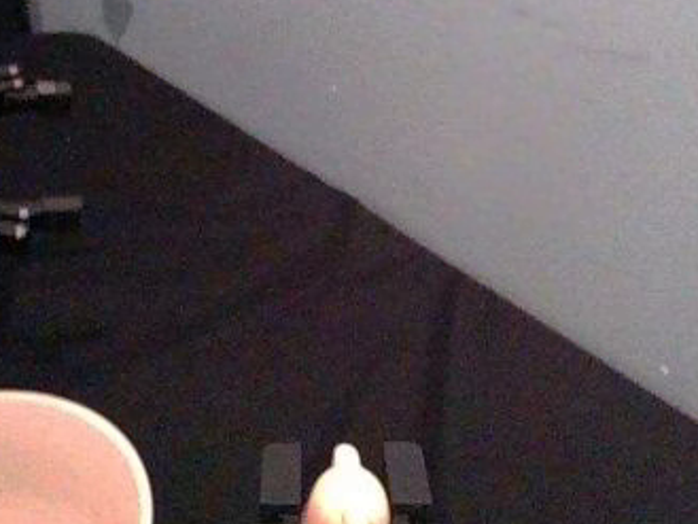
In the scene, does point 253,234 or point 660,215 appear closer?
point 660,215

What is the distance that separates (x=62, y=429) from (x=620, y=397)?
291mm

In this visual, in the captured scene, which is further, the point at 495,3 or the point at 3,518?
the point at 495,3

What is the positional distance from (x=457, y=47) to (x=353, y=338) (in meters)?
0.186

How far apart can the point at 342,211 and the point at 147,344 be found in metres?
0.191

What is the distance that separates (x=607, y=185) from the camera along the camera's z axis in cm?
45.8

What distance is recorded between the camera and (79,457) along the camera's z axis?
33.5 cm

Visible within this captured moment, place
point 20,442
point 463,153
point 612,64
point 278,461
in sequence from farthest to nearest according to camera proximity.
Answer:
point 463,153
point 612,64
point 20,442
point 278,461

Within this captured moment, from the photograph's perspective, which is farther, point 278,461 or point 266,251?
point 266,251

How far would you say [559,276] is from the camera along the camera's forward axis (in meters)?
0.505

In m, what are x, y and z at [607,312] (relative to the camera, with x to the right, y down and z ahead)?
(0.147, 0.028, 0.487)

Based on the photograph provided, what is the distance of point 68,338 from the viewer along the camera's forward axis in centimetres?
47.3

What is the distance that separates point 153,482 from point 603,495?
0.212 metres

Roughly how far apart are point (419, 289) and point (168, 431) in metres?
0.187

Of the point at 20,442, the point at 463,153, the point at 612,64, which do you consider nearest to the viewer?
the point at 20,442

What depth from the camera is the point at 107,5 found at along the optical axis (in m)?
0.829

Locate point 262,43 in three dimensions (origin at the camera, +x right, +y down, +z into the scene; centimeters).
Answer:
(-6.9, -17.4, 65.1)

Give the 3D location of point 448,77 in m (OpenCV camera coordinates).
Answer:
(0.062, -0.115, 0.516)

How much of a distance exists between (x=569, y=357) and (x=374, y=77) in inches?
8.82

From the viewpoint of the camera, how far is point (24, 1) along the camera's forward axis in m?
0.970

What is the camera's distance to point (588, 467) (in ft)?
1.387

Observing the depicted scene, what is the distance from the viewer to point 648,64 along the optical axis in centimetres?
41.6

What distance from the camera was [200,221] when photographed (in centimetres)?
57.9
